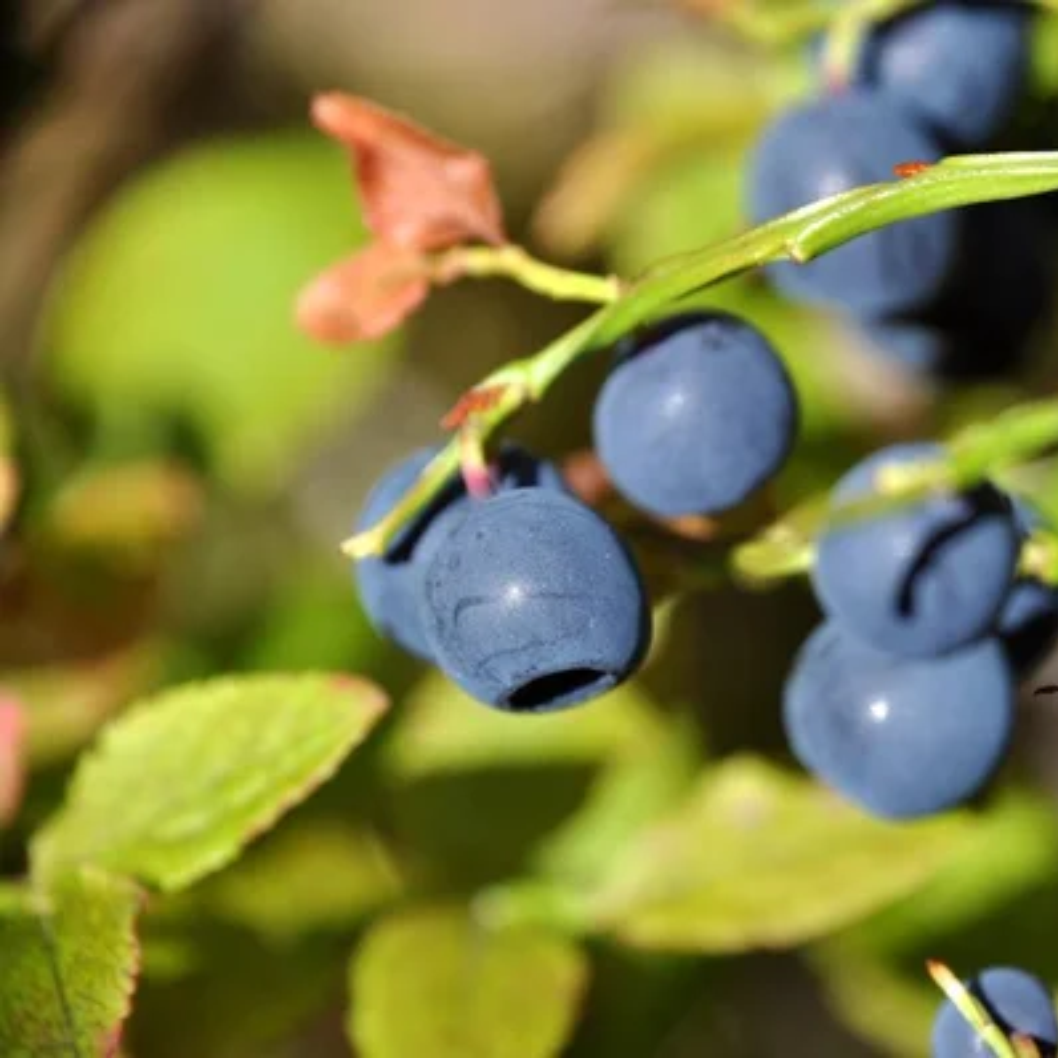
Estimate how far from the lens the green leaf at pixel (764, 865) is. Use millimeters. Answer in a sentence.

Relative to the camera, the green leaf at pixel (764, 865) sits at a depth of 126 mm.

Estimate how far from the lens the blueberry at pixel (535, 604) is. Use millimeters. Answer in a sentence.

Relative to the camera, the blueberry at pixel (535, 604) sits at a depth of 95 mm.

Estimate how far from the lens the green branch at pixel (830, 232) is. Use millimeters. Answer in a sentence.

Relative to the camera, the green branch at pixel (830, 232) sits at a depth of 95 mm.

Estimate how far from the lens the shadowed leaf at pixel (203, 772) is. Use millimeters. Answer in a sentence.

Relative to the camera, the shadowed leaf at pixel (203, 772) sits at a depth of 116 mm.

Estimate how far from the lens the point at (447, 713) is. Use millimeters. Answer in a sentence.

Relative to the camera, the point at (447, 713) sits at a depth of 135 mm.

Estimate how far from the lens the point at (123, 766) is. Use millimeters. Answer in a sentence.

Relative to the camera, the point at (123, 766) sits at a depth of 118 mm.

